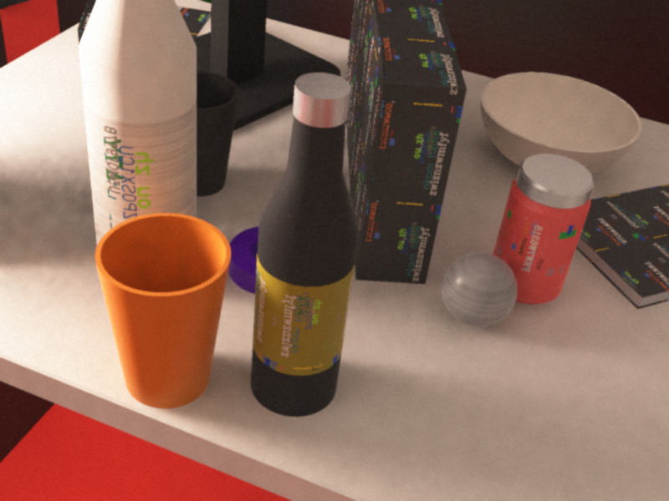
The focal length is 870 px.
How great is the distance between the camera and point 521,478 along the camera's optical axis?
560 mm

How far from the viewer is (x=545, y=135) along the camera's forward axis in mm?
908

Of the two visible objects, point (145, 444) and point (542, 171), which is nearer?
point (542, 171)

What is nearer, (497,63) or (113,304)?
(113,304)

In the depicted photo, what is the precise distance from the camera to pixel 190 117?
23.44 inches

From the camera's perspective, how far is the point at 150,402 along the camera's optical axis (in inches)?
22.60

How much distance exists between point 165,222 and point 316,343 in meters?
0.126

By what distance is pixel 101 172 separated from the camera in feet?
1.979

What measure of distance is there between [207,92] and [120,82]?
21.6 cm

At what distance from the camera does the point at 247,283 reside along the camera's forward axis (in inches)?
26.45

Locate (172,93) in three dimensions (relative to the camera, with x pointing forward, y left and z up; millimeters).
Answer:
(569, 106, 102)

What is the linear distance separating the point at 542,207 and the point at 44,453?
1.317m

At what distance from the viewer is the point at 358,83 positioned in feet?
2.583

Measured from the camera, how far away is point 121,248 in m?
0.554

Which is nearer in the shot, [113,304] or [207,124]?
[113,304]

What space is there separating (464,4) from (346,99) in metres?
0.904

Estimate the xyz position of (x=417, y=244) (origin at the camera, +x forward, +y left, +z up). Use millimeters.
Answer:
(678, -65, 5)
